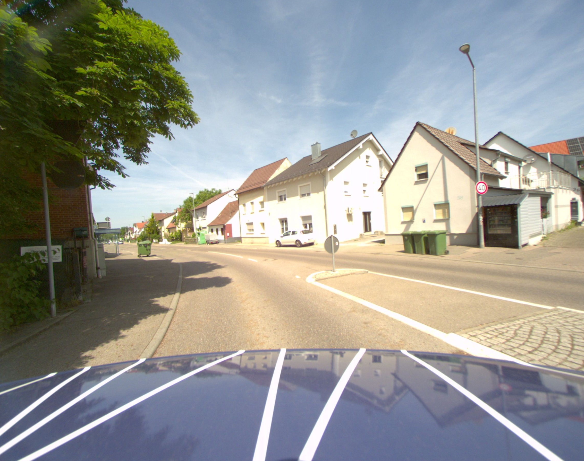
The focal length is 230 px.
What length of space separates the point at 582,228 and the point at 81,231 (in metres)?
27.8

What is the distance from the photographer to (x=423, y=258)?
424 inches

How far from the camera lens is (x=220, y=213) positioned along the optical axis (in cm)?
3925

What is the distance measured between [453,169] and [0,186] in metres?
16.1

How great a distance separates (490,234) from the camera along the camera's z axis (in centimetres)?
1115

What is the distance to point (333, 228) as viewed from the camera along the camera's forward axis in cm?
1889

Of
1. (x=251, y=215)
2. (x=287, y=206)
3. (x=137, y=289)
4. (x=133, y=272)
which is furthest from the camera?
(x=251, y=215)

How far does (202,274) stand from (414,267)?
8748mm

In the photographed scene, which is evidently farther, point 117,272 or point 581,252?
point 117,272

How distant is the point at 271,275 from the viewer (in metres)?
9.07

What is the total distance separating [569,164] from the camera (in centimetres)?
1858

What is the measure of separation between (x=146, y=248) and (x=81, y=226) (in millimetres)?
13627

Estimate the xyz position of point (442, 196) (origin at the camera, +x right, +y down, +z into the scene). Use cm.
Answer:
(814, -185, 1307)

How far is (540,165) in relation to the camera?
18500 millimetres

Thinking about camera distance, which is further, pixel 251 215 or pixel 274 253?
pixel 251 215

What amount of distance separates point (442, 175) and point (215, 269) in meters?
13.0

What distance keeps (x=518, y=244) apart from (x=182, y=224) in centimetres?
5215

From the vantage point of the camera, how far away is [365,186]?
2224 centimetres

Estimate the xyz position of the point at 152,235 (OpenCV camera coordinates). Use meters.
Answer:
(-37.54, 1.33, 61.51)

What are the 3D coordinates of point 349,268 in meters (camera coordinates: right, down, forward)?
(2.30, 1.55, 9.57)

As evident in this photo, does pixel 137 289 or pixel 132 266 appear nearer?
pixel 137 289

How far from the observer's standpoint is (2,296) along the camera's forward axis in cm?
366

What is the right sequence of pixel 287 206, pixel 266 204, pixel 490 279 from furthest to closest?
pixel 266 204 → pixel 287 206 → pixel 490 279
